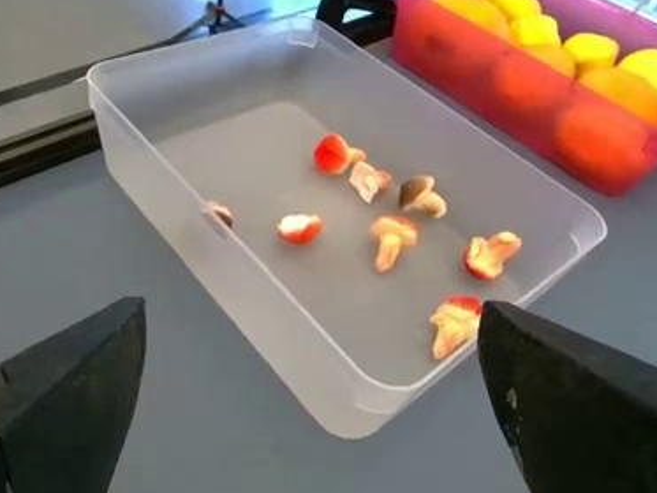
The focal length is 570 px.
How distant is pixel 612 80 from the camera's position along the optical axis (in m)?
0.49

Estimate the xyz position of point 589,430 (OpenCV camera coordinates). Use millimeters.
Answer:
(32, 23, 77)

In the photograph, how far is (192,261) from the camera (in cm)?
30.8

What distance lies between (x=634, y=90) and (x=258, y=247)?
13.34 inches

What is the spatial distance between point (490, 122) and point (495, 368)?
436 millimetres

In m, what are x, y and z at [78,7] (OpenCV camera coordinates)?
(-1.020, -0.978, 2.184)

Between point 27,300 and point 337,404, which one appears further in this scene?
point 27,300

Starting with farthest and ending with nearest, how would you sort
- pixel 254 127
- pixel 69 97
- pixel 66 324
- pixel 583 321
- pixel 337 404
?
1. pixel 69 97
2. pixel 254 127
3. pixel 583 321
4. pixel 66 324
5. pixel 337 404

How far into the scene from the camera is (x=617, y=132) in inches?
17.22

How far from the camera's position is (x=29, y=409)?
66 mm

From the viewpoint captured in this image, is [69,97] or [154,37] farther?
[154,37]

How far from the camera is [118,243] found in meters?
0.32

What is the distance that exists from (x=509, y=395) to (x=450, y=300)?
23.5 cm

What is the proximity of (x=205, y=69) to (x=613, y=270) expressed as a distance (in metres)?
0.30

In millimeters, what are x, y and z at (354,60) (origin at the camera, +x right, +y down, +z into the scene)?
(17, -130, 402)

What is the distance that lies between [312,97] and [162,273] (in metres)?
0.20

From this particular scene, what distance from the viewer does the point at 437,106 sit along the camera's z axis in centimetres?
37.0

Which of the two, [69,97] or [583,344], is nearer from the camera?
[583,344]

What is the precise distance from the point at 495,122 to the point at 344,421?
330 mm

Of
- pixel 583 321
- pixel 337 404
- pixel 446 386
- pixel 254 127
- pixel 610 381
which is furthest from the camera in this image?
pixel 254 127

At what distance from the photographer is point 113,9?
222.9 cm

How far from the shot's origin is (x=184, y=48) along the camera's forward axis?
354mm

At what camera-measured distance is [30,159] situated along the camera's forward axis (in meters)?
0.33
